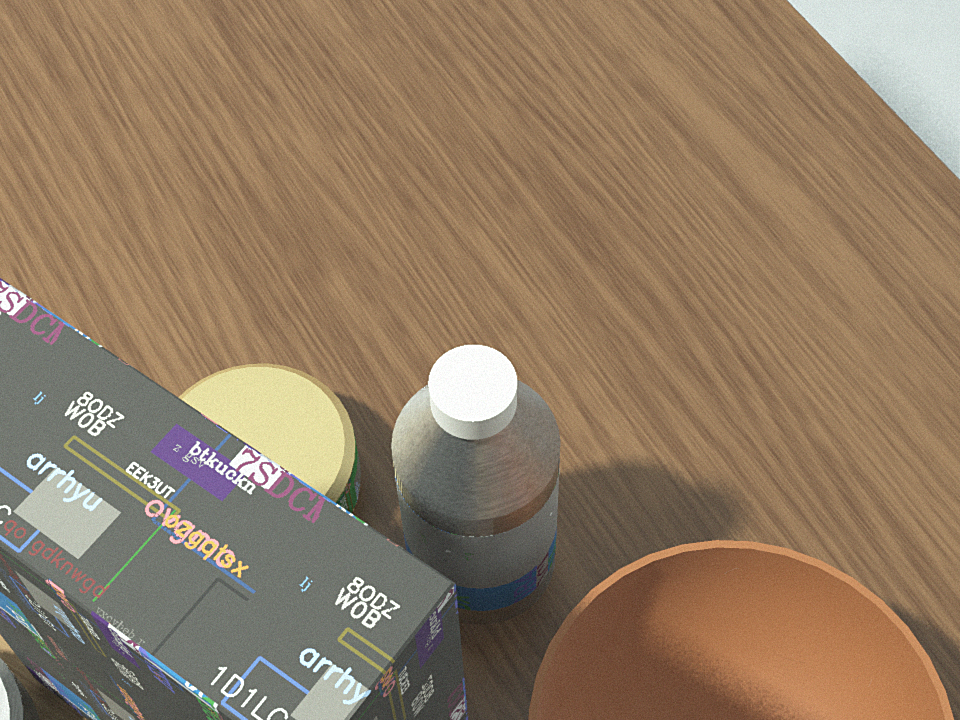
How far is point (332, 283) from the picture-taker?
72.2cm

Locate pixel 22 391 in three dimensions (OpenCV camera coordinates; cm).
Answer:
(-13.0, 0.9, 44.4)

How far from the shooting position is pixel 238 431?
0.643 metres

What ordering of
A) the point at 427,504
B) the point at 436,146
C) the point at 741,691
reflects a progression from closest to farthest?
1. the point at 427,504
2. the point at 741,691
3. the point at 436,146

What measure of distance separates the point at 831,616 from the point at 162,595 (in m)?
0.283

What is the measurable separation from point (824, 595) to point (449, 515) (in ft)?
0.488

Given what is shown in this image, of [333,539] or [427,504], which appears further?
[427,504]

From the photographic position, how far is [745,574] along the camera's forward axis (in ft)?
1.948

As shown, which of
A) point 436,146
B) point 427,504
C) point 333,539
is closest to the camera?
point 333,539

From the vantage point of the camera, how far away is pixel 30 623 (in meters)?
0.502

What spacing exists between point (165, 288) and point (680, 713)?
30.5 cm

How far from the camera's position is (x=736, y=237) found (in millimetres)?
731

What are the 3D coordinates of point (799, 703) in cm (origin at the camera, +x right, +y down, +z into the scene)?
(12.4, 13.3, 60.5)

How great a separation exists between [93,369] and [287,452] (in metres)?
0.196

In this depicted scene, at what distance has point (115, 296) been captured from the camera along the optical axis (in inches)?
28.39

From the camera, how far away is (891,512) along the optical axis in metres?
0.656

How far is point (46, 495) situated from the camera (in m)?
0.427

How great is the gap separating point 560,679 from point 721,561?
76 mm

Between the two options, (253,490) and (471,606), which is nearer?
(253,490)

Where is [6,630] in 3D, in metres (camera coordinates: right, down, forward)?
(-0.170, 0.097, 0.560)

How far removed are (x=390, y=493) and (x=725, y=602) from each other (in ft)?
0.498

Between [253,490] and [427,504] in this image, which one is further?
[427,504]

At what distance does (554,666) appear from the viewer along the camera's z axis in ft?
1.858
